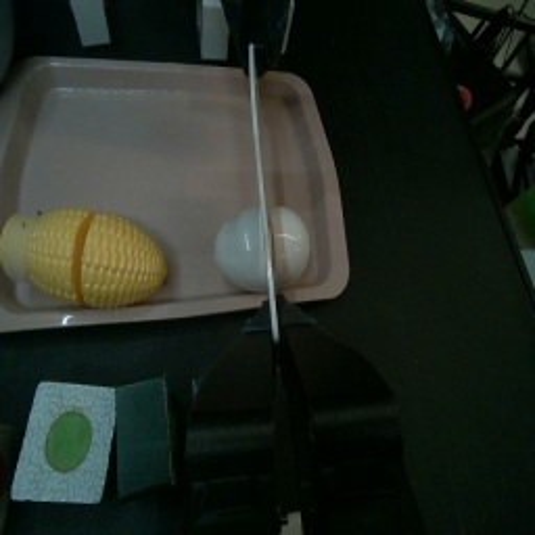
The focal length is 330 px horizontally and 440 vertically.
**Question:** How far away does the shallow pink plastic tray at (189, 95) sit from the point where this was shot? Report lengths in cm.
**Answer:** 22.3 centimeters

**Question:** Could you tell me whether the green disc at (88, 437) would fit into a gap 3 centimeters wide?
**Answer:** Yes

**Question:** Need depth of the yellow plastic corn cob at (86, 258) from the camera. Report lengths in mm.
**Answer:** 139 millimeters

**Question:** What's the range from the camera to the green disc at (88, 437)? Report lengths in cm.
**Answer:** 12.2 centimeters

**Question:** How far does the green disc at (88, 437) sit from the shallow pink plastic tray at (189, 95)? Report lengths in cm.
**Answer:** 17.0 centimeters

